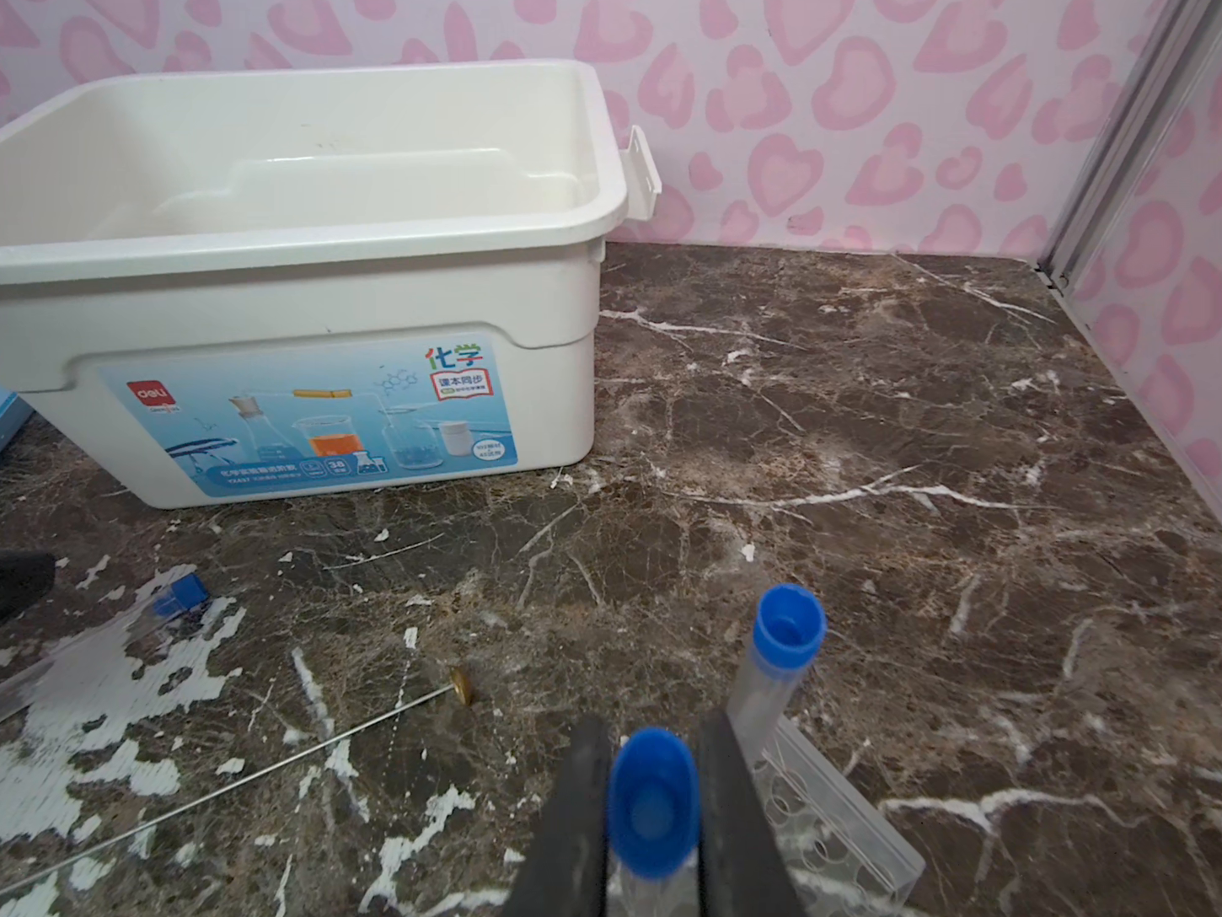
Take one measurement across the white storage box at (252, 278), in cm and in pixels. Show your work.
Physical size ≈ 26.0 cm
Edge pixels: (244, 73), (261, 497)
Size in the image = √((261 − 244)² + (497 − 73)²) = 424 px
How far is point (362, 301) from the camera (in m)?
0.25
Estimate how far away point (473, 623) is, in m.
0.30
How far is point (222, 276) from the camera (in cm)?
23.4
